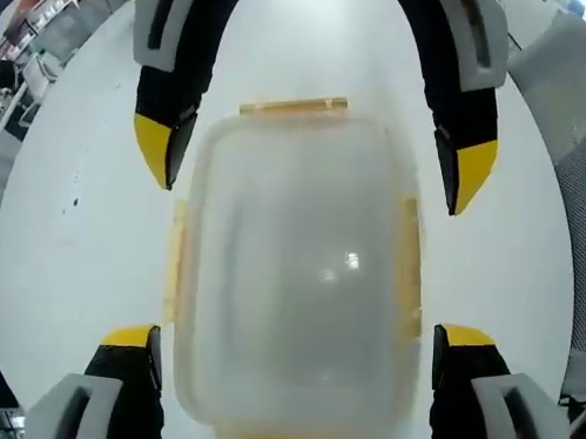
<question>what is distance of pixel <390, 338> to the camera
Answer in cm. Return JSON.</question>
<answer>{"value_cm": 14.8}</answer>
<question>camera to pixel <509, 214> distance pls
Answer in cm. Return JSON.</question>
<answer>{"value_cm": 15.5}</answer>
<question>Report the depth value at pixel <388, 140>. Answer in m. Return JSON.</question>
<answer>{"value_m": 0.192}</answer>
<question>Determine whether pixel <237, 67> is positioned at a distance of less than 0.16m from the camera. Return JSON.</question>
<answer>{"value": false}</answer>
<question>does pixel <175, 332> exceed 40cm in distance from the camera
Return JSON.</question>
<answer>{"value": false}</answer>
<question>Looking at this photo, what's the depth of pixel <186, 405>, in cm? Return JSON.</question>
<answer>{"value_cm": 15.4}</answer>
